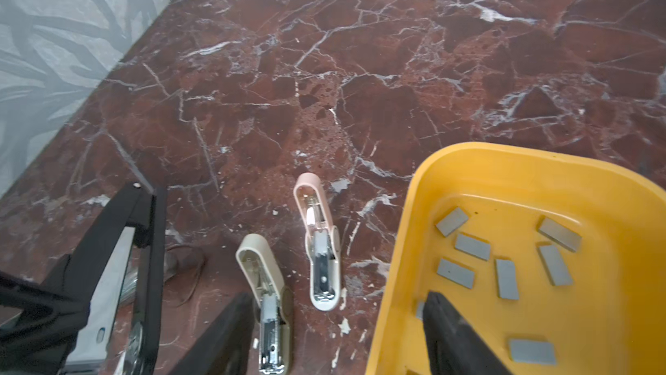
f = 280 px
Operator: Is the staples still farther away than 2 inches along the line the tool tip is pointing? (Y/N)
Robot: Y.
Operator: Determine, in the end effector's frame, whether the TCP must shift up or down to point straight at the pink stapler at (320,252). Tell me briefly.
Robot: The gripper should go down.
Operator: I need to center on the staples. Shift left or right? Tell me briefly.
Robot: Hmm, right.
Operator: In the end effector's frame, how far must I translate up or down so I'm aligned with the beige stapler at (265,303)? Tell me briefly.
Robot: It's 5.3 inches down in the gripper's frame.
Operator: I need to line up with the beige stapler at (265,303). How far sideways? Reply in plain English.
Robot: 2.3 inches to the left to line up with the beige stapler at (265,303).
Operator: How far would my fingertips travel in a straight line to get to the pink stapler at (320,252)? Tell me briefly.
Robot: Estimated at 6.5 inches.
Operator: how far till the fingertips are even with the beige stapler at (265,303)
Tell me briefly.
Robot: 3.8 inches along the approach axis.
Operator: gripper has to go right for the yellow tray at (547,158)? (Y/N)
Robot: Y.
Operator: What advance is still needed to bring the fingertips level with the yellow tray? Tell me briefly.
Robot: 4.3 inches along the approach axis.
